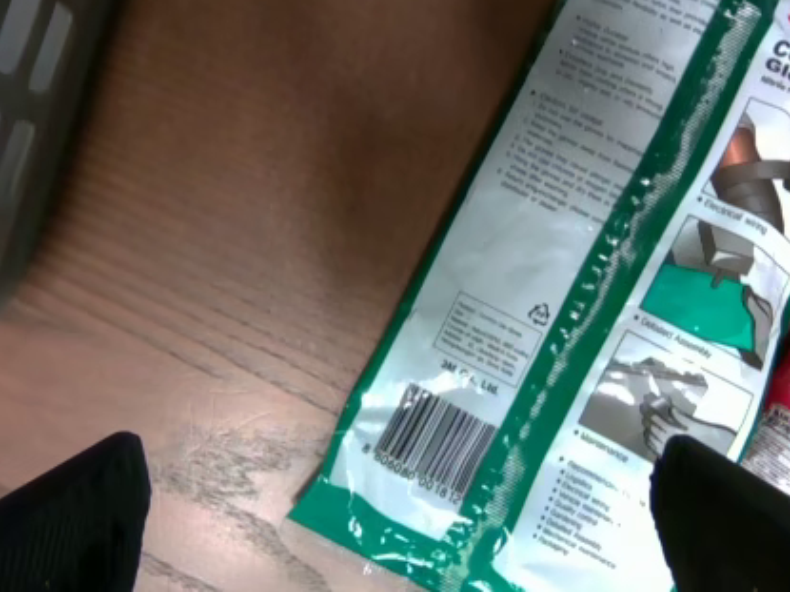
**Question:** How far forward, along the gripper's axis, is the green glove package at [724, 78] from the tips of the jaws? Use a full sentence.
**Answer:** Along where the gripper points, the separation between its tips and the green glove package is 155 mm.

**Question:** Where is the green glove package left-right relative to the gripper fingers, and how far? Use a full sentence.
**Answer:** Relative to the jaws, the side-to-side position of the green glove package is 120 mm to the right.

**Question:** From the end effector's own viewpoint, up or down to point at the green glove package? Use a full sentence.
**Answer:** In the wrist camera frame, the gripper points at the green glove package by going up.

